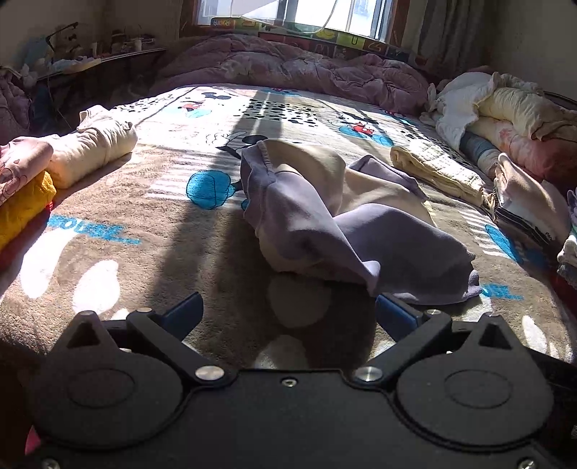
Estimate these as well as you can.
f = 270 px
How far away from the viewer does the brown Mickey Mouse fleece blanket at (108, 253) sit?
0.276m
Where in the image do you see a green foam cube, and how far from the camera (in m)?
I can't tell, because I don't see any green foam cube.
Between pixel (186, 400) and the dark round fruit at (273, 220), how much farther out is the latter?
I can't find the dark round fruit in this picture.
